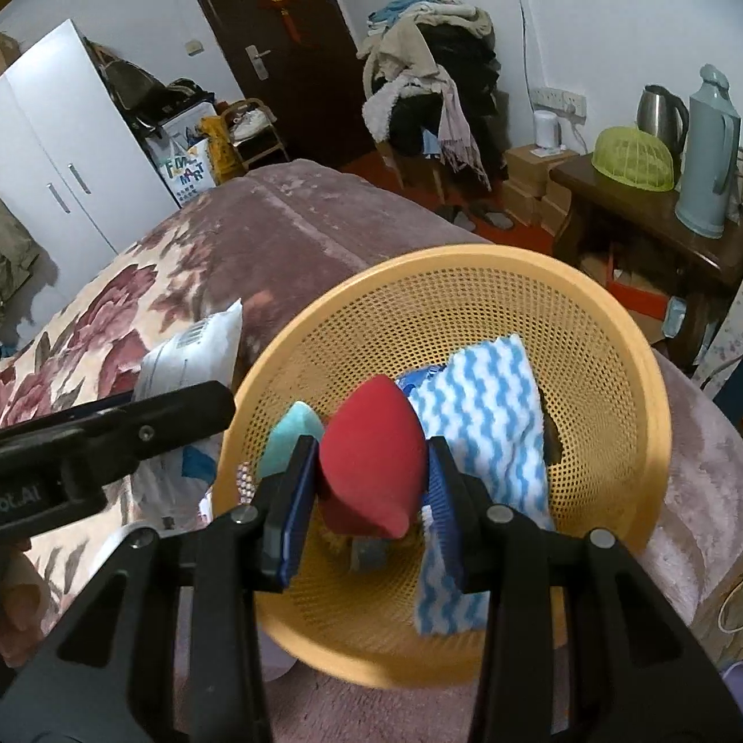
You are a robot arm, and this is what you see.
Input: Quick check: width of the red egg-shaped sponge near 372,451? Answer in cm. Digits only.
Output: 3.4
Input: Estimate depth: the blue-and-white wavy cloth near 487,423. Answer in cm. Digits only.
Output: 18.5
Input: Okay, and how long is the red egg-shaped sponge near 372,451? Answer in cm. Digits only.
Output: 5.2
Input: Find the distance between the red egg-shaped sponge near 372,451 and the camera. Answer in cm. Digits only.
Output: 10.1
